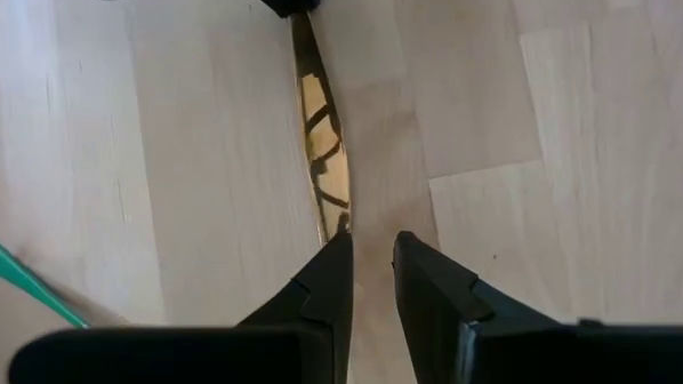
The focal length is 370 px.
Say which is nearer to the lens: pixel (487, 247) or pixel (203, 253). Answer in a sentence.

Pixel (487, 247) is in front.

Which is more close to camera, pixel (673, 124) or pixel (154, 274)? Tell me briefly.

Pixel (673, 124), by the look of it.

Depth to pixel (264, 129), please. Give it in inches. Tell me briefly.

Estimated at 7.0 inches.

